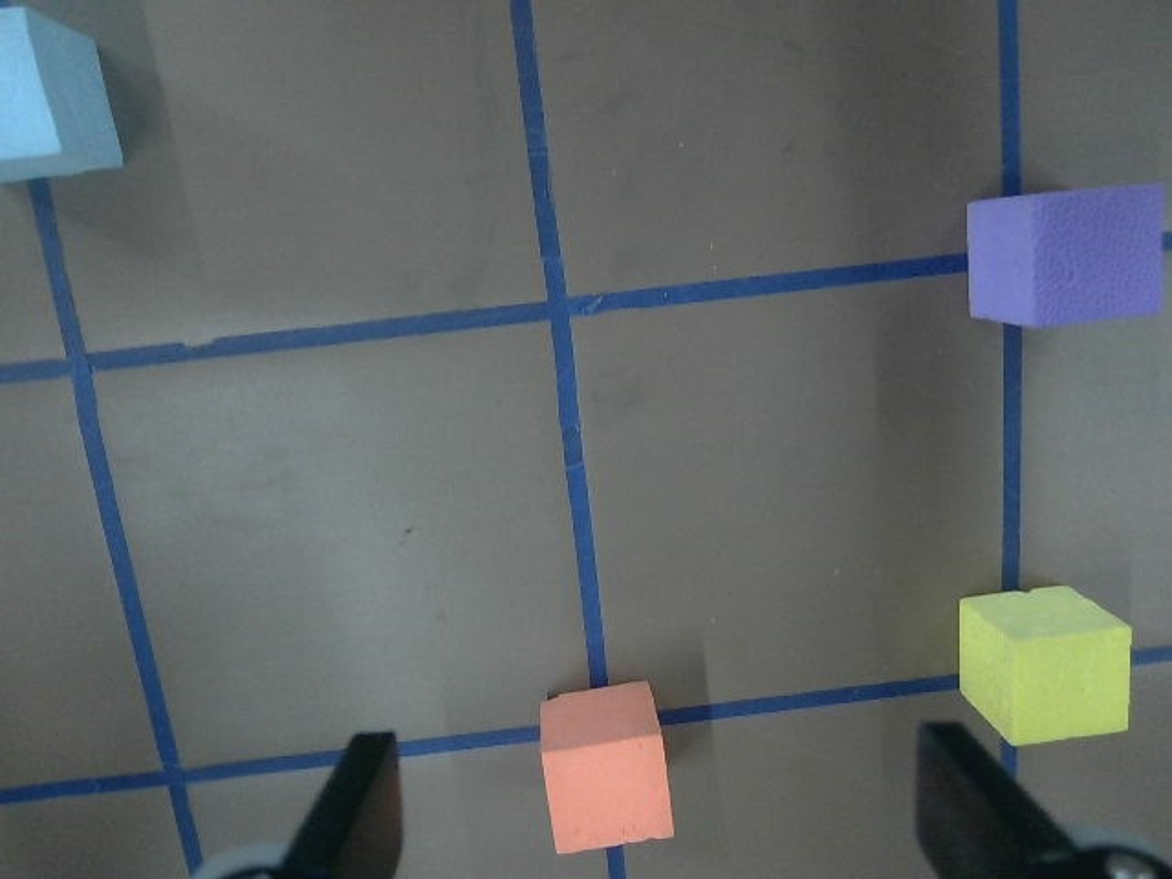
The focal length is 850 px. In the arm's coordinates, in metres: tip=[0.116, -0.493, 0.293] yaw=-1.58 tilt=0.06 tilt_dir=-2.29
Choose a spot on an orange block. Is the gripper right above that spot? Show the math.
Orange block: at (605, 760)
Where the gripper would land: (587, 464)
Offset right in the image: about 0.004 m
Offset up in the image: about -0.142 m
Image right, in the arm's axes = (cos(yaw), sin(yaw)) = (cos(-1.58), sin(-1.58)) = (-0.009, -1.000)
Image up, in the arm's axes = (-sin(yaw), cos(yaw)) = (1.000, -0.009)
Move = offset right * image right + offset up * image up = 0.004 * (-0.009, -1.000) + (-0.142) * (1.000, -0.009) = (-0.142, -0.003) m
New position = tip + move = (0.116, -0.493) + (-0.142, -0.003) = (-0.026, -0.496) m
Distance to move = sqrt((-0.142)^2 + (-0.003)^2) = 0.142 m
Lined up (within 0.02 m)? 0.142 >= 0.02, so no
